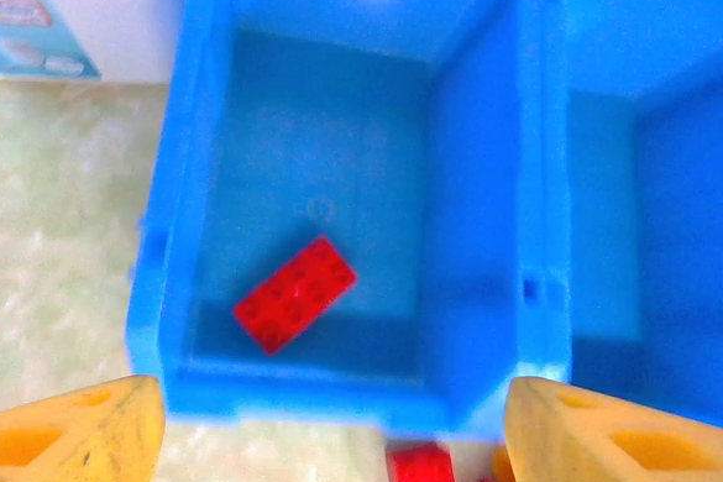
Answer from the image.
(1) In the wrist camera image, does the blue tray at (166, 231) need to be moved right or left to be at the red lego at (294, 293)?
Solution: right
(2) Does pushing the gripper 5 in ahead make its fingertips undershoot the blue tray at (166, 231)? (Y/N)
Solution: N
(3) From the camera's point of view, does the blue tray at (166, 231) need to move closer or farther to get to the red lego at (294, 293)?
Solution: farther
